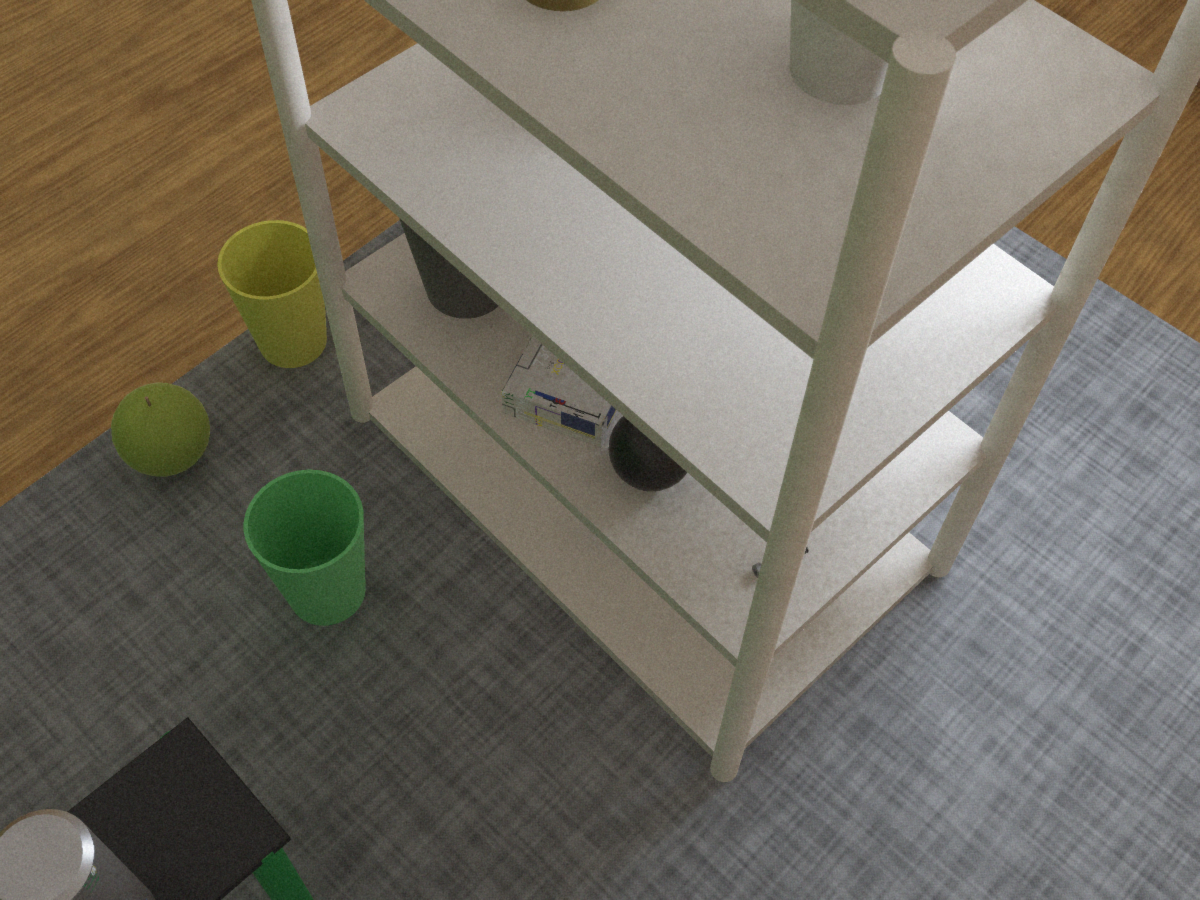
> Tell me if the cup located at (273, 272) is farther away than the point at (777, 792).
yes
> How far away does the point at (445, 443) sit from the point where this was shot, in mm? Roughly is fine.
1117
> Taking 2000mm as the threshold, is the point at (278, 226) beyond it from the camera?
no
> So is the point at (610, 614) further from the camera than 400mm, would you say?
yes
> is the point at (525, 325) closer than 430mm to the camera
no
